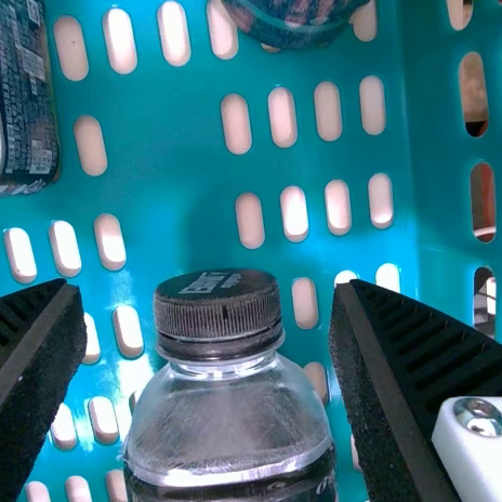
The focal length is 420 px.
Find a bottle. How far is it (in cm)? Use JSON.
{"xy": [230, 440], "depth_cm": 11.4}
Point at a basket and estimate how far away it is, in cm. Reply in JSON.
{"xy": [404, 156], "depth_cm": 16.8}
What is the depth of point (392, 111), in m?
0.165
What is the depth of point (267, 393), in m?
0.123
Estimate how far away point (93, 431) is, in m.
0.181
